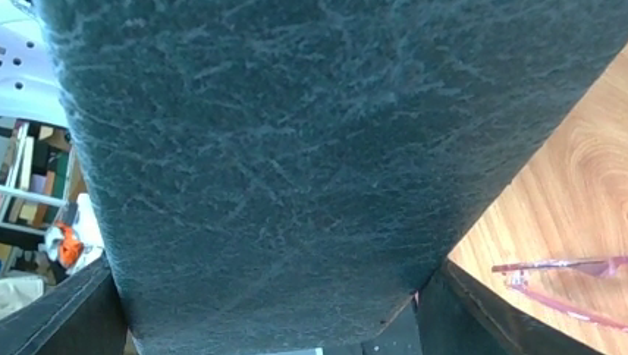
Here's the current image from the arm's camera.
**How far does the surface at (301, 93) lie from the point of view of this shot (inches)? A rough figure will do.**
roughly 3 inches

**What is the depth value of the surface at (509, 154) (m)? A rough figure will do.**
roughly 0.09 meters

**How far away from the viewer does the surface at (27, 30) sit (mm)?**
roughly 448 millimeters

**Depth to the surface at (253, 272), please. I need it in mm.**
roughly 117 millimeters

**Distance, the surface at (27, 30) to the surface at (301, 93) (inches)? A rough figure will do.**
roughly 17 inches

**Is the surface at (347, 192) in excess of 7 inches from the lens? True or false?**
false

